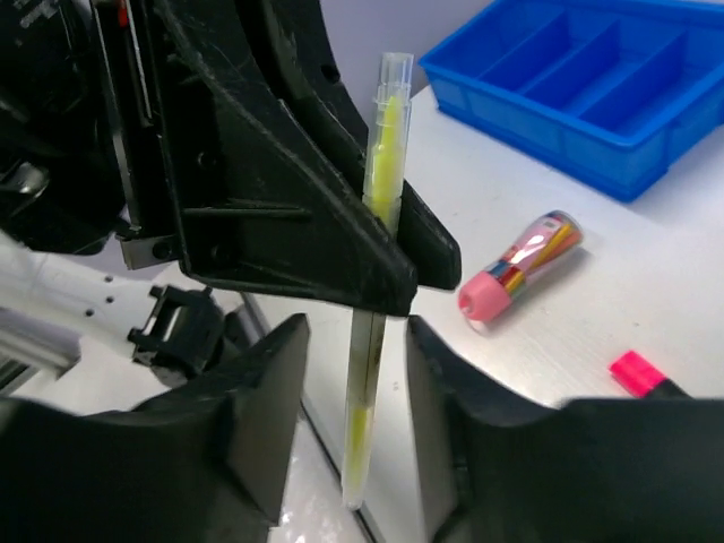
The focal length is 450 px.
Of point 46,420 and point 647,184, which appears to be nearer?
point 46,420

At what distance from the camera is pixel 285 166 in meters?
0.12

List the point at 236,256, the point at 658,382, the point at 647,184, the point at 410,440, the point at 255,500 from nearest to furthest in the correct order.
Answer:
the point at 255,500, the point at 236,256, the point at 658,382, the point at 410,440, the point at 647,184

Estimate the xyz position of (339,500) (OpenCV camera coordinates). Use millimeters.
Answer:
(-29, 208, 394)

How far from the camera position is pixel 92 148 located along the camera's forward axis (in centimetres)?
20.6

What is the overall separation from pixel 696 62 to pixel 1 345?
38.07 inches

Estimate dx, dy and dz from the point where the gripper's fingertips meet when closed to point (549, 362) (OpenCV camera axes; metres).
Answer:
(0.162, 0.064, 0.241)

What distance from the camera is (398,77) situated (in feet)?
0.35

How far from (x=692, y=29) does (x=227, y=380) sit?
595mm

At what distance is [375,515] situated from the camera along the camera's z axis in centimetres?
37.9

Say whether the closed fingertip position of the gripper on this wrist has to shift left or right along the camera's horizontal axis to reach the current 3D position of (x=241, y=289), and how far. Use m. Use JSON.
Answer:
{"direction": "left", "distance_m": 0.035}

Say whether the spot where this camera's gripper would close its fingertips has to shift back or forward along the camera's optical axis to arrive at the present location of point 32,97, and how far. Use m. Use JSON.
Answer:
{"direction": "forward", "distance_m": 0.029}

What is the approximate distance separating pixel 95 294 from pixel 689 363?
19.72 inches

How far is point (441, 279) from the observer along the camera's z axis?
4.58 inches

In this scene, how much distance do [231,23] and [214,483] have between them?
0.12m

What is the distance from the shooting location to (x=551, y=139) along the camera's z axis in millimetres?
483

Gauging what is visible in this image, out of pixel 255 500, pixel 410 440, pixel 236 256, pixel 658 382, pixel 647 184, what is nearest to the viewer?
pixel 255 500

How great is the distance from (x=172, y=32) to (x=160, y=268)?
0.67 meters

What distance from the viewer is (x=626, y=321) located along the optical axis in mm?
382

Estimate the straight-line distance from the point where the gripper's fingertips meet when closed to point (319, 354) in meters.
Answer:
0.37

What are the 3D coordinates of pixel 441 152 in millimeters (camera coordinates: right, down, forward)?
(97, -162, 619)

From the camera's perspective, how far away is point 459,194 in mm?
557

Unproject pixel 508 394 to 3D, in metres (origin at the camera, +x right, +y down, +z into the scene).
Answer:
(0.025, 0.023, 0.082)

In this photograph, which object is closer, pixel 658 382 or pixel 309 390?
pixel 658 382

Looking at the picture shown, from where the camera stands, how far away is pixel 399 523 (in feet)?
1.20

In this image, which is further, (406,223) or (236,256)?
(236,256)

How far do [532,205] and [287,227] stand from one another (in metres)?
0.43
